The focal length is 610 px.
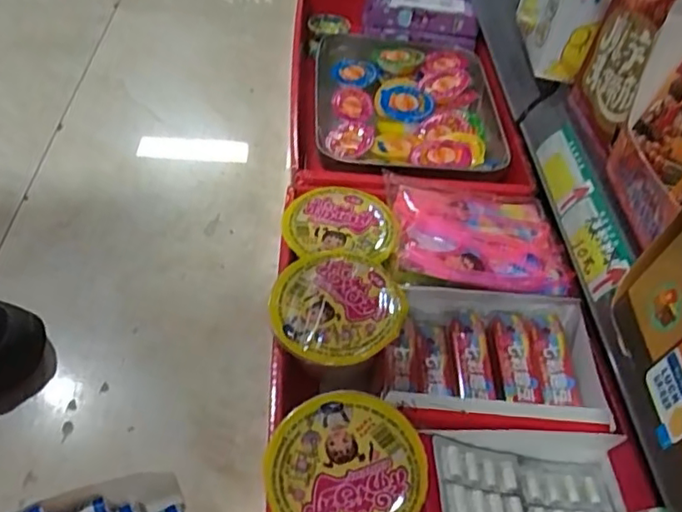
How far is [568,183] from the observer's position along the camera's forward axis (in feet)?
1.627

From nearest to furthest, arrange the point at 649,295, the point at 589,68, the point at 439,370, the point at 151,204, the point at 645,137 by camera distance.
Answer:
the point at 649,295 < the point at 645,137 < the point at 439,370 < the point at 589,68 < the point at 151,204

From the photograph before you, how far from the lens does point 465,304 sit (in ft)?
1.557

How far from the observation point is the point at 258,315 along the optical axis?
0.572 meters

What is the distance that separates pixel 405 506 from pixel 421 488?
14mm

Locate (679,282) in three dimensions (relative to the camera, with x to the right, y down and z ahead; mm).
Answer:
(163, 13, 298)

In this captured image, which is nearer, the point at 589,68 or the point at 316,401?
the point at 316,401

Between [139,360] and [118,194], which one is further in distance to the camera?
[118,194]

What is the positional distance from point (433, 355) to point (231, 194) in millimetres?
347

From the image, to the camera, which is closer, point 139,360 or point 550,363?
point 550,363

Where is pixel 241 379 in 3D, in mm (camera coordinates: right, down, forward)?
(-87, 108, 528)

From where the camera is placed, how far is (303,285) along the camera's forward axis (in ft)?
1.440

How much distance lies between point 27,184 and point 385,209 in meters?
0.420

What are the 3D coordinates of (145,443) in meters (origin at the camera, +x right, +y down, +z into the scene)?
(-0.155, 0.149, 0.473)

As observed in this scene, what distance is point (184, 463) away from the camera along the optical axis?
46.5cm

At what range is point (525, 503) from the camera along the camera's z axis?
1.234 feet

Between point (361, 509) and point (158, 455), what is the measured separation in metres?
0.203

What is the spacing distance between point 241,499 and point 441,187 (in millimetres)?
308

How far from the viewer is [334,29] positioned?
2.683 ft

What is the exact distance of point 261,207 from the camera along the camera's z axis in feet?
2.279

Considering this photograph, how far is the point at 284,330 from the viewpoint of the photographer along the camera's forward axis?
42.0 centimetres

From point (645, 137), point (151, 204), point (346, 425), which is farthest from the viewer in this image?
point (151, 204)

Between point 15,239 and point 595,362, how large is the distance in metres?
0.540
